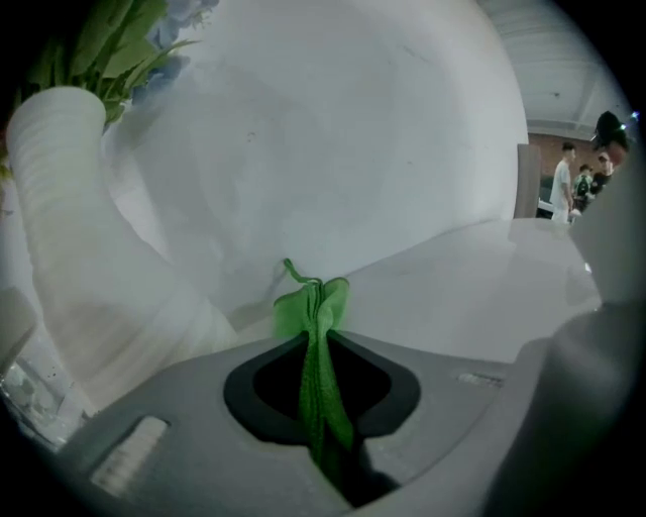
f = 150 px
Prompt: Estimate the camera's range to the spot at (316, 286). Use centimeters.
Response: ~12.6 centimeters

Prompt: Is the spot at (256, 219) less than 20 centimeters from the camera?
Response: yes

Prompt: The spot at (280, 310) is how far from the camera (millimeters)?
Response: ~116 millimeters

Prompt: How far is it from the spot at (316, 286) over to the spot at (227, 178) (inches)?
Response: ~4.7 inches

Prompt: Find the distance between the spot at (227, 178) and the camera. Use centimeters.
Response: ~10.9 centimeters

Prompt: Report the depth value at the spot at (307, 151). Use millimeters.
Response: ~122 millimeters

